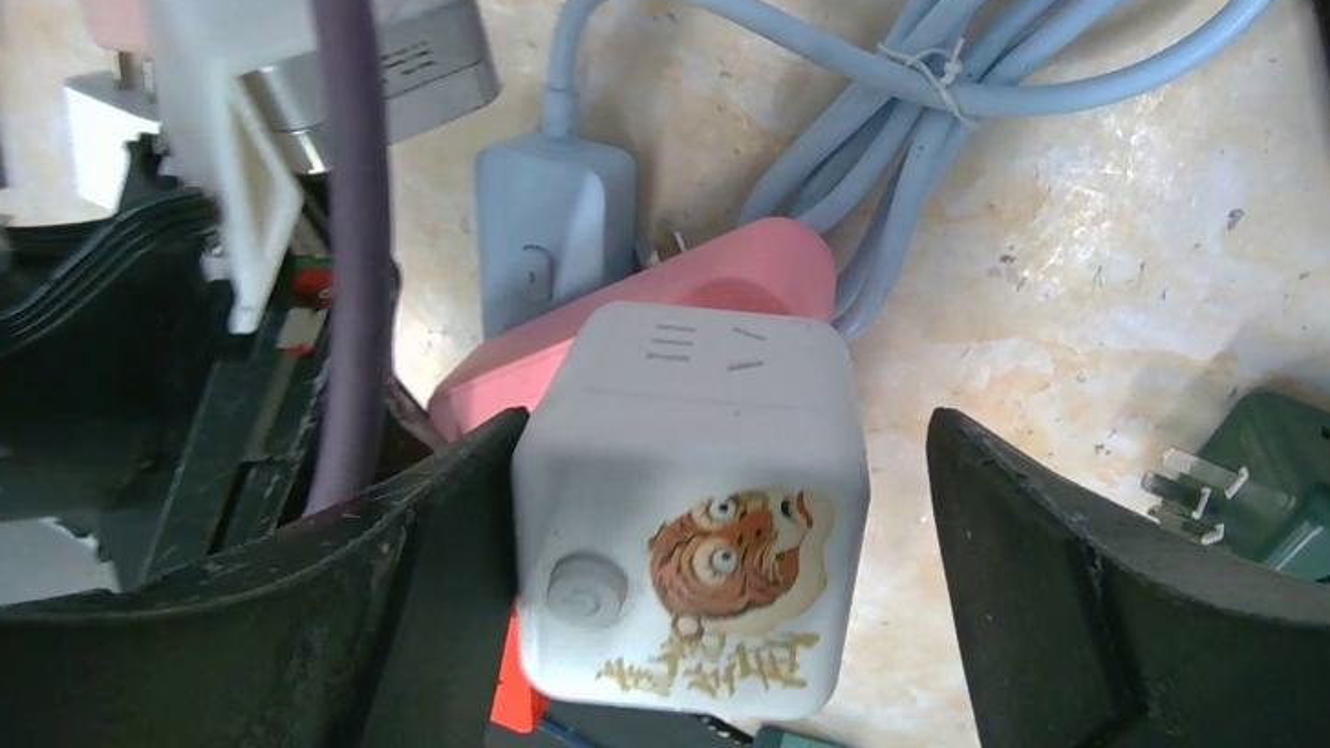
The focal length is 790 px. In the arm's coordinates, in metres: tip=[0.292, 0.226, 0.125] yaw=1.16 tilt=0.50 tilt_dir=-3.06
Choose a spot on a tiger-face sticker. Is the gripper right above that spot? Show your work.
Tiger-face sticker: pixel (736, 564)
Spot straight below the gripper: (735, 423)
Offset right in the image ≈ 0.010 m
Offset up in the image ≈ -0.001 m
Image right, in the arm's axes = (cos(yaw), sin(yaw)) = (cos(1.16), sin(1.16)) = (0.399, 0.917)
Image up, in the arm's axes = (-sin(yaw), cos(yaw)) = (-0.917, 0.399)
Move = offset right × image right + offset up × image up = 0.010 × (0.399, 0.917) + (-0.001) × (-0.917, 0.399) = (0.005, 0.009) m
Goal = tip + move = (0.292, 0.226) + (0.005, 0.009) = (0.297, 0.235) m
Length of the move = √(0.005² + 0.009²) = 0.010 m
Lined up (within 0.02 m)? 0.010 < 0.02, so yes
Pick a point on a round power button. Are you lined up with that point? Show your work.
Round power button: pixel (586, 593)
Spot straight below the gripper: (735, 423)
Offset right in the image ≈ -0.012 m
Offset up in the image ≈ -0.006 m
Image right, in the arm's axes = (cos(yaw), sin(yaw)) = (cos(1.16), sin(1.16)) = (0.399, 0.917)
Image up, in the arm's axes = (-sin(yaw), cos(yaw)) = (-0.917, 0.399)
Move = offset right × image right + offset up × image up = -0.012 × (0.399, 0.917) + (-0.006) × (-0.917, 0.399) = (0.001, -0.013) m
Goal = tip + move = (0.292, 0.226) + (0.001, -0.013) = (0.293, 0.213) m
Length of the move = √(0.001² + (-0.013)²) = 0.013 m
Lined up (within 0.02 m)? 0.013 < 0.02, so yes
